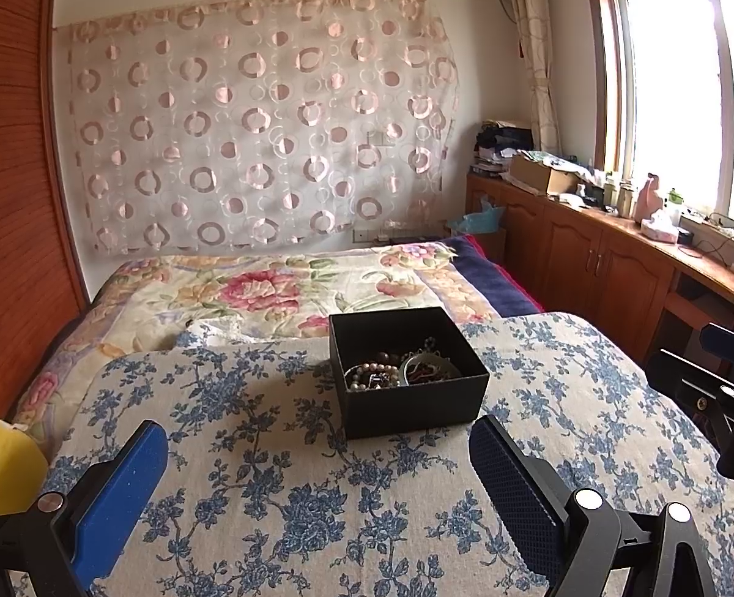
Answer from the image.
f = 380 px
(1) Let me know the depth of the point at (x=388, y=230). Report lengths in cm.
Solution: Its depth is about 229.4 cm.
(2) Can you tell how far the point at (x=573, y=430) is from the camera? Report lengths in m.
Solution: 0.322 m or so.
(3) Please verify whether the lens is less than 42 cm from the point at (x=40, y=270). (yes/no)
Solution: No
